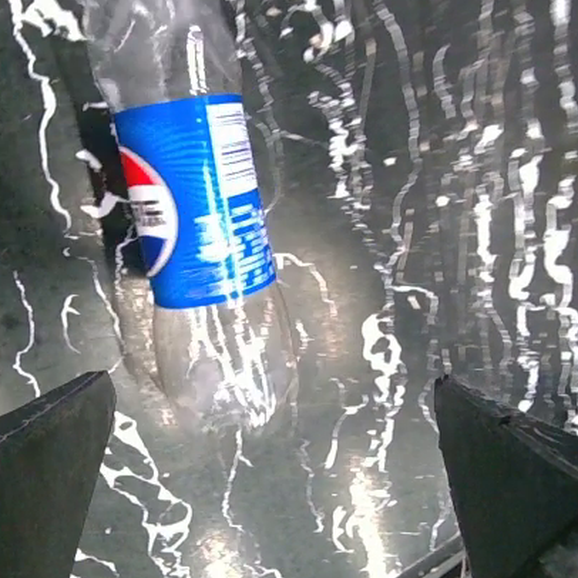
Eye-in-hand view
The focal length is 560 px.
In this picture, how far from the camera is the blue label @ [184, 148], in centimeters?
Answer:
roughly 20.0 centimeters
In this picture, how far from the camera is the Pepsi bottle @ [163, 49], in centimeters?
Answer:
roughly 24.4 centimeters
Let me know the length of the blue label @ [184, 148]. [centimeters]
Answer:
roughly 7.5 centimeters
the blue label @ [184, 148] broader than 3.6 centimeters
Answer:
yes
